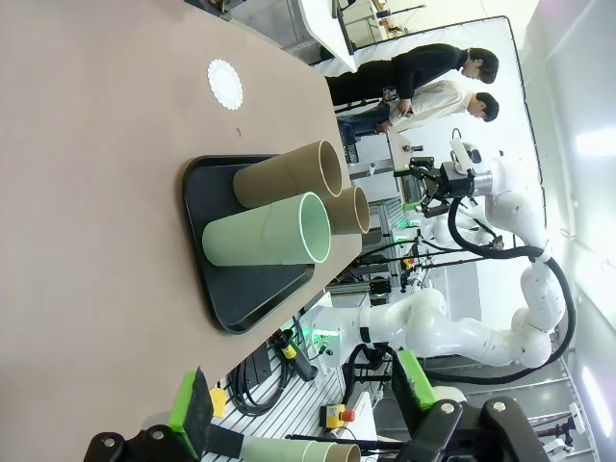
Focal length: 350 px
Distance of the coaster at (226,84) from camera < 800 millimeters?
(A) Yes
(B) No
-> (A)
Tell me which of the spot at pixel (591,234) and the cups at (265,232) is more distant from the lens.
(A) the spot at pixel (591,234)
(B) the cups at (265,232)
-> (A)
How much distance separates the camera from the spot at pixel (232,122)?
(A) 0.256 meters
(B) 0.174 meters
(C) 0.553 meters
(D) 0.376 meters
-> (C)
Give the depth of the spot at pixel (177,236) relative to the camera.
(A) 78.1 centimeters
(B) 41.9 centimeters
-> (B)
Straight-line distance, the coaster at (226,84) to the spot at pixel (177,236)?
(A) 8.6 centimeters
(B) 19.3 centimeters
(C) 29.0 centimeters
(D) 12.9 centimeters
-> (C)
